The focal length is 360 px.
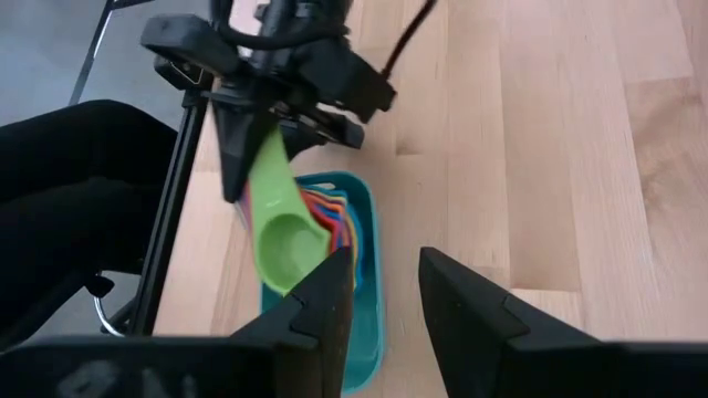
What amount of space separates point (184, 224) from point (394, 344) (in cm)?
25.8

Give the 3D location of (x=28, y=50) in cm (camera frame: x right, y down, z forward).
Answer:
(-192.1, -86.7, 211.7)

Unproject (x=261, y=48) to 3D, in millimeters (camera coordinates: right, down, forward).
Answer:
(-55, -90, 218)

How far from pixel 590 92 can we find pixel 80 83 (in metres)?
2.317

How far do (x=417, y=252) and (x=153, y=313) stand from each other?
279 mm

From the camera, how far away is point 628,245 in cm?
26.5

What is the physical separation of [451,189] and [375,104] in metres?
0.112

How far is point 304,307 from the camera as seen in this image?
64mm

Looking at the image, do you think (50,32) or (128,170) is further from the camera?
(50,32)

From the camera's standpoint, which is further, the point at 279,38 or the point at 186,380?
the point at 279,38

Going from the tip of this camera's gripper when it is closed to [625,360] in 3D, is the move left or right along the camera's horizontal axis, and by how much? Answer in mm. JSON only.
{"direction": "right", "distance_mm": 17}

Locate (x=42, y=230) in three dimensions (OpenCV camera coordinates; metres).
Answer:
(-0.559, 0.062, 0.643)

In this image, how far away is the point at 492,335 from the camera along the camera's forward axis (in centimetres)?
6.0

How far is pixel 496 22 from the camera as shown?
35.8 cm

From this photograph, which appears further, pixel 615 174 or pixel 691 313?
pixel 615 174

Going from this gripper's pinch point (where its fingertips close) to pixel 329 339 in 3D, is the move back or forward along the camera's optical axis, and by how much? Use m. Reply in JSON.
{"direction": "back", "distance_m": 0.050}

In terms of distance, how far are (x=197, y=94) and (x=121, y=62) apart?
179.9 cm

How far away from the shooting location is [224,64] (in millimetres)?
212

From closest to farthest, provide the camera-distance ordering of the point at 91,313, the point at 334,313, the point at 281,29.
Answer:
the point at 334,313 → the point at 281,29 → the point at 91,313

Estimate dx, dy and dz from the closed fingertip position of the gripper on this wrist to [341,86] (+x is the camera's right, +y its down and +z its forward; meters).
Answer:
(-0.017, -0.090, 0.127)

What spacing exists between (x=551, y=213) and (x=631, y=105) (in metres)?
0.115

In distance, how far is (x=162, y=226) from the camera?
401 millimetres

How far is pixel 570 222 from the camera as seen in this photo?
0.282 metres

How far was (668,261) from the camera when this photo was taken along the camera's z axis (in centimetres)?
25.6

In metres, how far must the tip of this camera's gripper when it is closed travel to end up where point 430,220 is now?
0.213

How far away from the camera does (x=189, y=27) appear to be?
19.6cm

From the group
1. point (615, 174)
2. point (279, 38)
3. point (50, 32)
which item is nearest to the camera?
point (279, 38)
